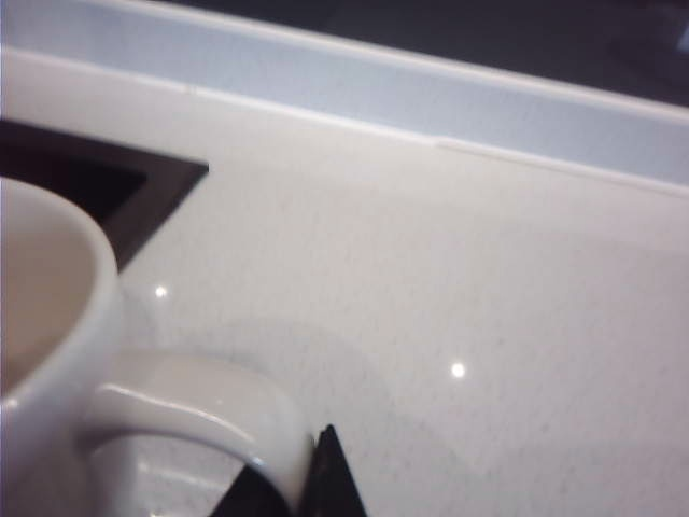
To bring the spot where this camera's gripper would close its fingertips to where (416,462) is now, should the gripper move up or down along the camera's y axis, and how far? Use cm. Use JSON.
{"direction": "down", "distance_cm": 3.3}

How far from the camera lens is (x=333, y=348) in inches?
7.95

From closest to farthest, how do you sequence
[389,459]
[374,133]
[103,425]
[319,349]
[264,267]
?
[103,425]
[389,459]
[319,349]
[264,267]
[374,133]

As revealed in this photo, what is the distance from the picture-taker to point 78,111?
0.33m

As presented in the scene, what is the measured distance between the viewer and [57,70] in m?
0.38

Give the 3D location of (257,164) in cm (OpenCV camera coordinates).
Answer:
(-5.9, -5.9, 31.1)

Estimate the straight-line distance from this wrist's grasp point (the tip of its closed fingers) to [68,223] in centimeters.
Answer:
6.5

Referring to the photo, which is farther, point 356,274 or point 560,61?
point 560,61

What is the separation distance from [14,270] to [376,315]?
142 mm

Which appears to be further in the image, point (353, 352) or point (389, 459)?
point (353, 352)

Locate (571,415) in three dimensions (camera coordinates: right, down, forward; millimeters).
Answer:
(86, 62, 192)

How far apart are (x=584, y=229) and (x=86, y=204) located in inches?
11.22

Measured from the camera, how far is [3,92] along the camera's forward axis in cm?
34.1

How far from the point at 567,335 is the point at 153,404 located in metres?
0.20

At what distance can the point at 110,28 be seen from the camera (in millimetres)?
359

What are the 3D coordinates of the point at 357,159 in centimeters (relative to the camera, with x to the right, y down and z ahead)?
(0.5, -6.6, 33.4)

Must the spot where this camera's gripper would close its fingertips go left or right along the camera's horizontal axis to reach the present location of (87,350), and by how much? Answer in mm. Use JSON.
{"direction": "left", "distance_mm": 35}

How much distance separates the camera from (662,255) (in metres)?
0.29

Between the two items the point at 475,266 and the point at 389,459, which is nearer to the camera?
the point at 389,459

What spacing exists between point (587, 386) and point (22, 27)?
0.45 metres

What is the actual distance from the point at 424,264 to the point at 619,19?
8.92 inches

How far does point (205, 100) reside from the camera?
1.218 feet

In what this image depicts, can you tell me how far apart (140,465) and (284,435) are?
0.285ft

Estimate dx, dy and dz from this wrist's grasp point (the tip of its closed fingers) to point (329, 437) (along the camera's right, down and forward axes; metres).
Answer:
(0.005, -0.004, -0.005)

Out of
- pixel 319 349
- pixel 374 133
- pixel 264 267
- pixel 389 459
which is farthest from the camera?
pixel 374 133

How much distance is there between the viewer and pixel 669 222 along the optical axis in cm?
32.6

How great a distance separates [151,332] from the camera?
0.643ft
